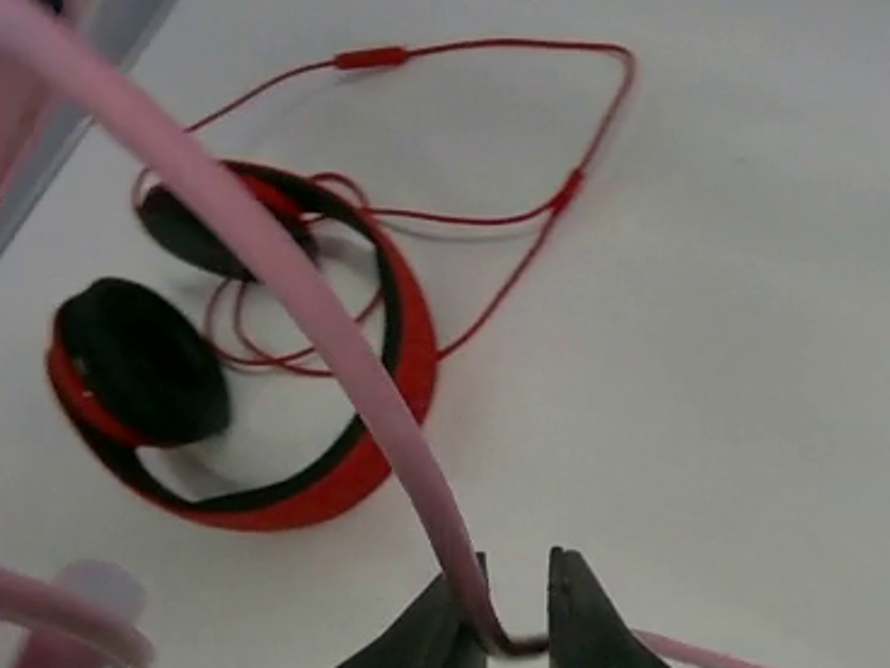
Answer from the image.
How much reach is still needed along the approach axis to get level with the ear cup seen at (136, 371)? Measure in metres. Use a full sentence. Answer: To be level with the ear cup seen at (136, 371), the gripper must still advance 0.222 m.
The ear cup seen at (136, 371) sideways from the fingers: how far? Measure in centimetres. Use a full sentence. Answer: The left/right displacement of the ear cup seen at (136, 371) relative to the tool tip is 18.0 cm left.
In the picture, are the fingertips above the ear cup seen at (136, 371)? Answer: No.
